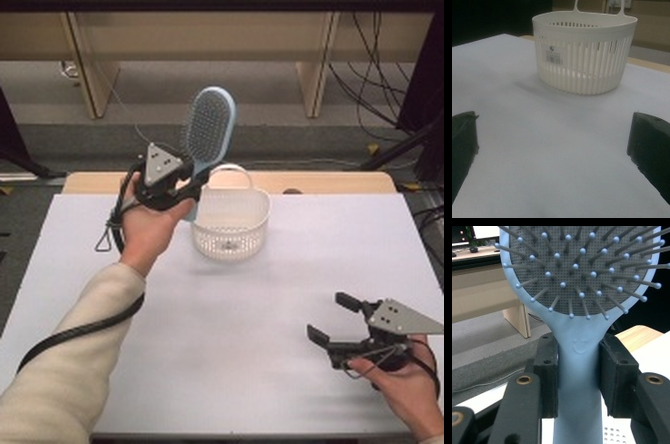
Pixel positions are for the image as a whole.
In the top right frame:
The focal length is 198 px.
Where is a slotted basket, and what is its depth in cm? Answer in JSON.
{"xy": [583, 50], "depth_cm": 26.6}
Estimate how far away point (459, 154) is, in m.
0.08
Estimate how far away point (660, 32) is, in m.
1.44
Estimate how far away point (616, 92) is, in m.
0.31
